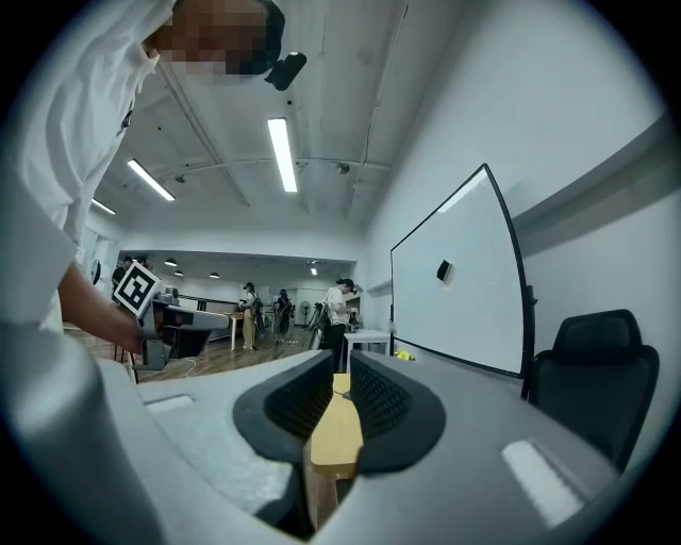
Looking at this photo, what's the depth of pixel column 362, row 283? Pixel column 362, row 283 is at a depth of 3.41 m.
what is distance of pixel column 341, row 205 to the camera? From where the picture was taken, pixel column 341, row 205 is about 3.46 m away.
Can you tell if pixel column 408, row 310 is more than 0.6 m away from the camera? Yes
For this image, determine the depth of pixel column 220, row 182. Seen from the camera, pixel column 220, row 182 lies at a depth of 2.78 m.
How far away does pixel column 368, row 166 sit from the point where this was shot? The photo places pixel column 368, row 166 at a depth of 2.09 m.
